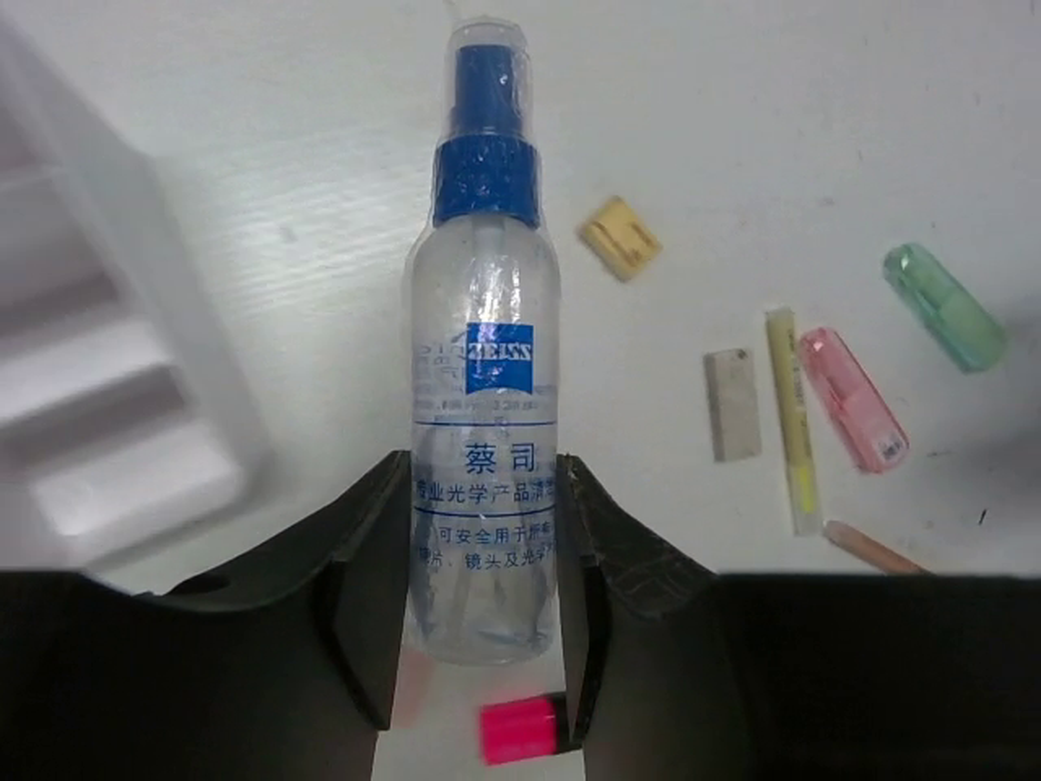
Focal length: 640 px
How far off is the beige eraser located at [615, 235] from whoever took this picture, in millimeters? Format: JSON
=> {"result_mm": 294}
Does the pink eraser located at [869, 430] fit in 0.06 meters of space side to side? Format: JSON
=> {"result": true}
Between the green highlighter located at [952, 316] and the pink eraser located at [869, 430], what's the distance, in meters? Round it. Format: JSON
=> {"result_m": 0.08}
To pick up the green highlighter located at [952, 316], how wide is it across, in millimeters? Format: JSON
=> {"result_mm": 27}
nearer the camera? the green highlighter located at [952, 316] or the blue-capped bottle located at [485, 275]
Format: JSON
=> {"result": "blue-capped bottle"}
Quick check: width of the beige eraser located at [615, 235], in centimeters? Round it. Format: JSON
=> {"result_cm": 3}
